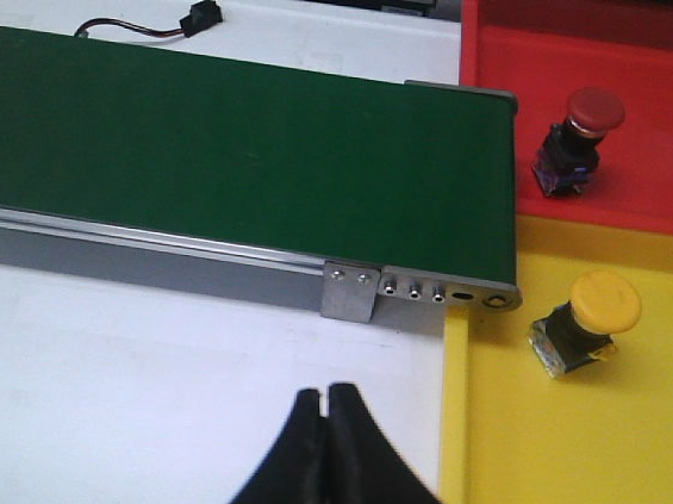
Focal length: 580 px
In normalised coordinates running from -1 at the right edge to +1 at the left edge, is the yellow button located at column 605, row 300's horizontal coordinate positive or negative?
negative
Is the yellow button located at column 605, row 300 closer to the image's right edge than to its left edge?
yes
